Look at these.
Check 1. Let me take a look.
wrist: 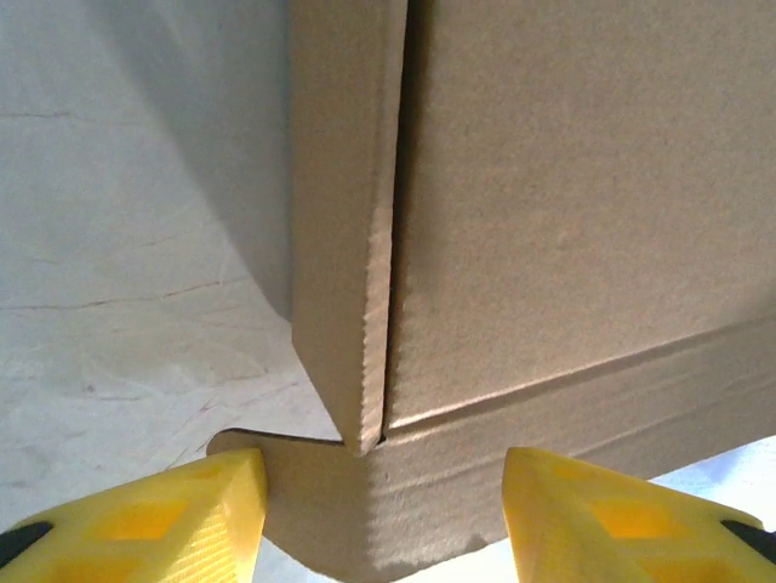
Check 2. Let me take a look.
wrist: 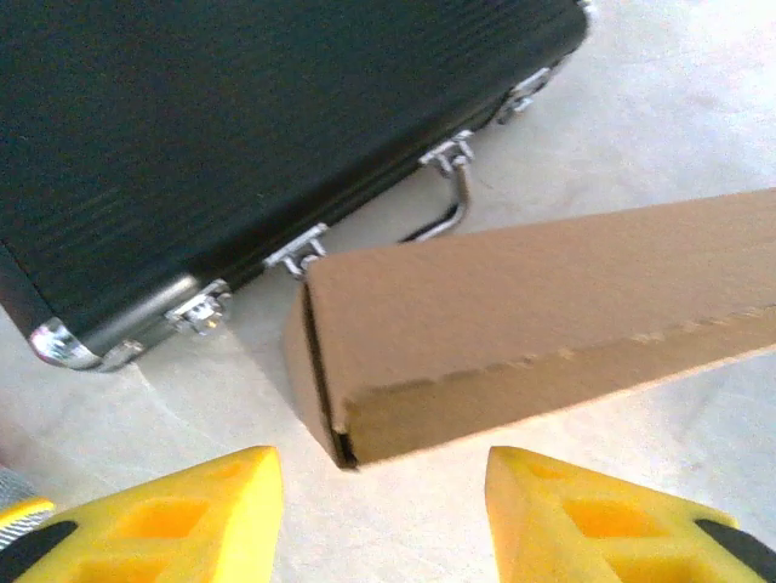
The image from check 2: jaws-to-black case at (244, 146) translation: left: 5.4 cm, up: 4.3 cm, forward: 12.3 cm
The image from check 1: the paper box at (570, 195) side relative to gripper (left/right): right
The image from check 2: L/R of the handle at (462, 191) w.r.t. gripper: right
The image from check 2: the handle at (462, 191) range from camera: 25.6 cm
